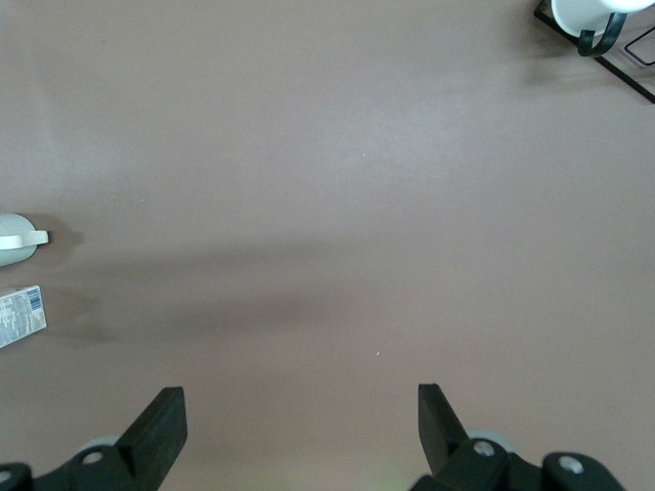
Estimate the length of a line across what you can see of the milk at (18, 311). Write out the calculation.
Real size ≈ 7.3 cm
Edge pixels: (14, 290), (24, 337)
Apparent size = sqrt((24 - 14)^2 + (337 - 290)^2) = 48 px
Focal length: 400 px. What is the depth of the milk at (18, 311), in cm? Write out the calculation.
Distance from the camera = focal length * real size / apparent size = 400 * 7.3 / 48 = 60.8 cm
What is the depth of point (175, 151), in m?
0.59
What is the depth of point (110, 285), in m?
0.63
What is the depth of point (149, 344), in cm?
64.1
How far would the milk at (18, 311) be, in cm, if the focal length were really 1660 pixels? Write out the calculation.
Distance from the camera = focal length * real size / apparent size = 1660 * 7.3 / 48 = 252.5 cm
